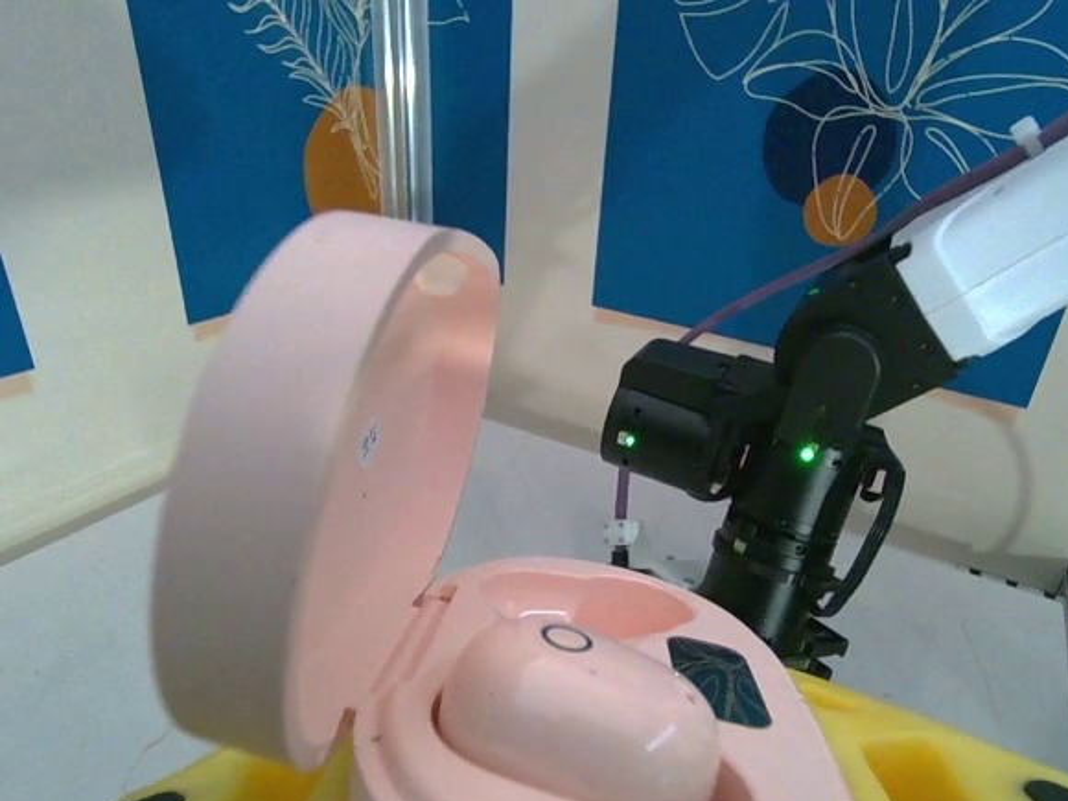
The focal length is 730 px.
Physically, the pink earbud near 549,704 is about 2.3 cm in length.
The image puts the lid near 328,437 at a depth of 5.1 cm.
From the lens, the pink earbud near 549,704 is about 5.6 cm away.
To fit around the pink earbud near 549,704, the fingers should spread 1.3 cm.
